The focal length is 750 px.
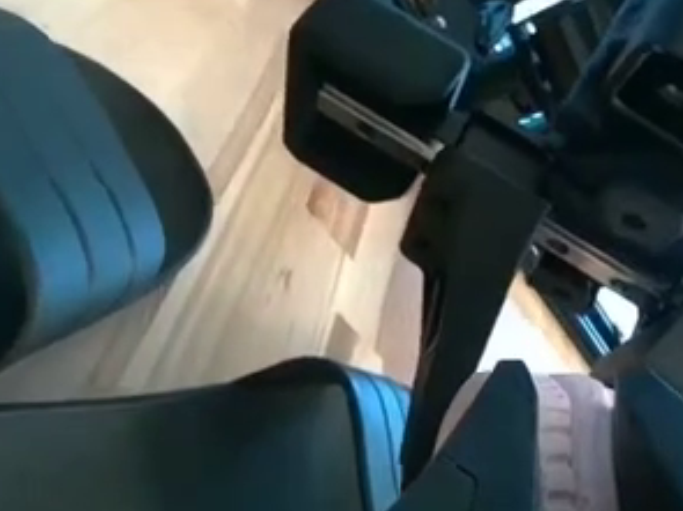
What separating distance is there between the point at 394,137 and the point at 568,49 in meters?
0.377

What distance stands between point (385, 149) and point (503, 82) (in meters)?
0.388

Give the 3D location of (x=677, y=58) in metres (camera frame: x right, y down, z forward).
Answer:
(0.072, -0.043, 0.150)

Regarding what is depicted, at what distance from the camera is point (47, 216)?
19.8cm

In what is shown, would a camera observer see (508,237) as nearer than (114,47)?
Yes

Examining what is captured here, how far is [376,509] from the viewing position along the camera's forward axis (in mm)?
263

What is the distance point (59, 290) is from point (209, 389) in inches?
3.52

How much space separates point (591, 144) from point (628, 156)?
1.0 centimetres

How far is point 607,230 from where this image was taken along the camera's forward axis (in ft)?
0.615

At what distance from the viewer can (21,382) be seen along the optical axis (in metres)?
0.260

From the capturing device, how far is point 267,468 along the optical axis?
0.264 m

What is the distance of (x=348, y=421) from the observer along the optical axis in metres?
0.272

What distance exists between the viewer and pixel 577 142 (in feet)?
0.622

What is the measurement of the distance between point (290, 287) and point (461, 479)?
0.317m

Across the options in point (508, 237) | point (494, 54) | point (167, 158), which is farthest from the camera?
point (494, 54)

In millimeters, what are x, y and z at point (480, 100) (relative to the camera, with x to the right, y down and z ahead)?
(108, -120, 571)

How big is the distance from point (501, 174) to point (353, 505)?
5.40 inches

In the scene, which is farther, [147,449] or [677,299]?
[147,449]

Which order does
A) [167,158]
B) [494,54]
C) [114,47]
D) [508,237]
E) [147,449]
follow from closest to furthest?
1. [508,237]
2. [147,449]
3. [167,158]
4. [114,47]
5. [494,54]

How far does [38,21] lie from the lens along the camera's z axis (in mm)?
317

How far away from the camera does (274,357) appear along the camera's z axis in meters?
0.357

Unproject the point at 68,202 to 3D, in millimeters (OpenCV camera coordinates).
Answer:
(-67, -13, 209)

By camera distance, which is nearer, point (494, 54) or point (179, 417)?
point (179, 417)
